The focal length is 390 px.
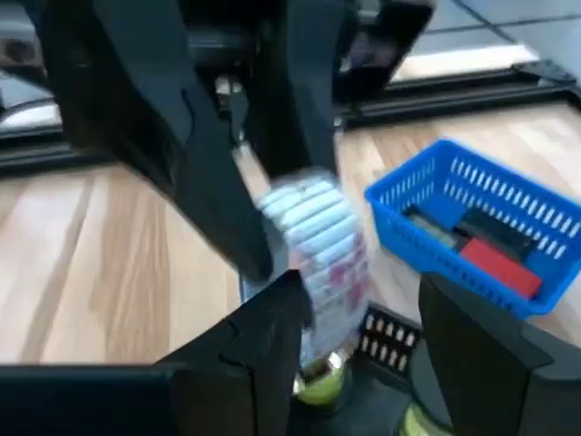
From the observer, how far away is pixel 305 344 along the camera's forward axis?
0.330ft

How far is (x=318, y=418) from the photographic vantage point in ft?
0.821

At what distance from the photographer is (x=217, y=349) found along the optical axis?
0.210 feet

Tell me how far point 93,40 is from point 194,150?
0.034 meters

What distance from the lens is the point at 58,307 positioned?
33.2 cm

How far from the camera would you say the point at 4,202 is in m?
0.430

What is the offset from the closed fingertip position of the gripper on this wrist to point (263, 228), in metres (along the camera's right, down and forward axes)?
(-0.027, -0.017, -0.011)

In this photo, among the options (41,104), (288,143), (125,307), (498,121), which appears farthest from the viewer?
(41,104)

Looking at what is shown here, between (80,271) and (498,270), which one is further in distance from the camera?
(80,271)

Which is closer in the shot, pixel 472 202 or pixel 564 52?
pixel 472 202

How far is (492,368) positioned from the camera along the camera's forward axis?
0.065 meters

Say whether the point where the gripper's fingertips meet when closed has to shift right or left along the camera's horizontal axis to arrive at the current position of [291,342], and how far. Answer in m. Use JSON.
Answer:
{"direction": "left", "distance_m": 0.020}

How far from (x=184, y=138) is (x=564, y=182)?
1.377ft

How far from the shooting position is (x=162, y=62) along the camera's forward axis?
0.098 metres

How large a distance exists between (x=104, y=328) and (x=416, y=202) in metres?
0.285

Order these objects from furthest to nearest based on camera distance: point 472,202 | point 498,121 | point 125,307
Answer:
point 498,121 > point 472,202 > point 125,307

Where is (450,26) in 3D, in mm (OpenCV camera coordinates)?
(1222, -1460, 2891)

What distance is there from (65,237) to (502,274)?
386 mm

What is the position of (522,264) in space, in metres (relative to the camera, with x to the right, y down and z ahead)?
(0.190, 0.038, 0.306)

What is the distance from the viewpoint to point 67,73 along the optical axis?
104 millimetres

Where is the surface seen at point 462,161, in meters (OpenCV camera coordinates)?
(0.158, -0.051, 0.347)

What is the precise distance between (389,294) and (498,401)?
0.830 feet

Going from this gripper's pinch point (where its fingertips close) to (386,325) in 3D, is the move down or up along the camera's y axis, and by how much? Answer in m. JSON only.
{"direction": "down", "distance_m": 0.048}

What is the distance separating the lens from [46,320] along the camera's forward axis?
1.065 feet

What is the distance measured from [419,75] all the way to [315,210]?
1.713ft

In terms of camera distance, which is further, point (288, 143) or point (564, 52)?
point (564, 52)

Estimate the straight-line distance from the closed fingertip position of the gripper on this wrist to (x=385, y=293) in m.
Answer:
0.216
